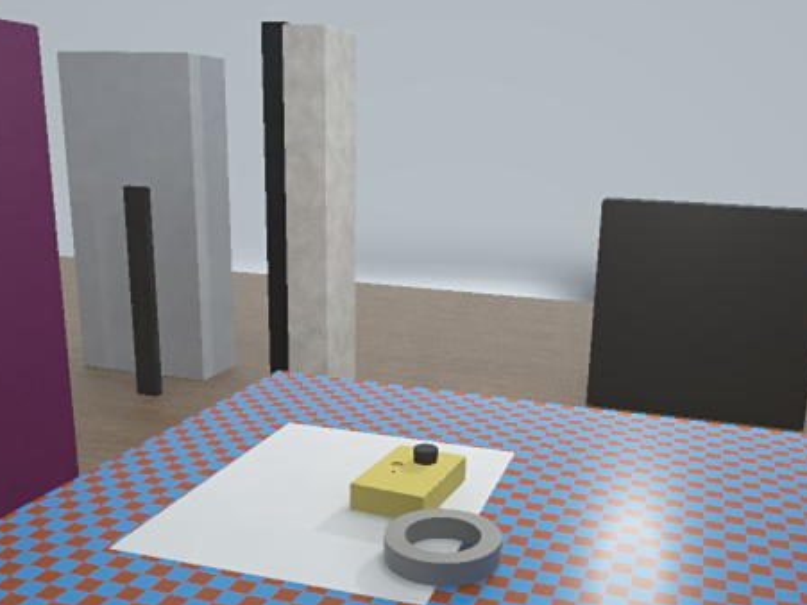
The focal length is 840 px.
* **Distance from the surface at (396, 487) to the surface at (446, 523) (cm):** 7.8
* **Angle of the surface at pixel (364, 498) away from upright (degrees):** 0
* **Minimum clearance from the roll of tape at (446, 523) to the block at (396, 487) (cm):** 1.4
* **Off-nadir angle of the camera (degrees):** 79
